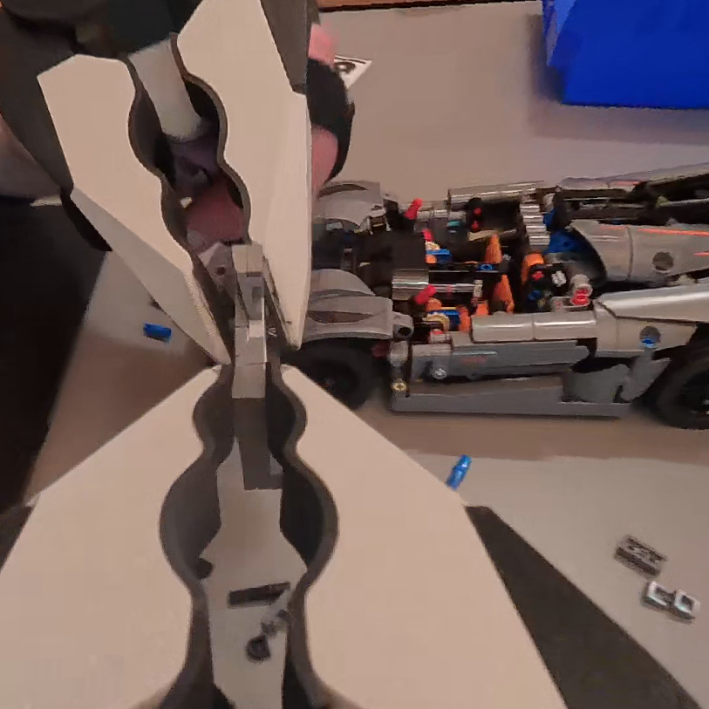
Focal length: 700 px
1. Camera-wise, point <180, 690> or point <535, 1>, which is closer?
point <180, 690>
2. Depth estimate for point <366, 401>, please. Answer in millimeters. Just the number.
327
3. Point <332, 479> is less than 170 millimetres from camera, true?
yes
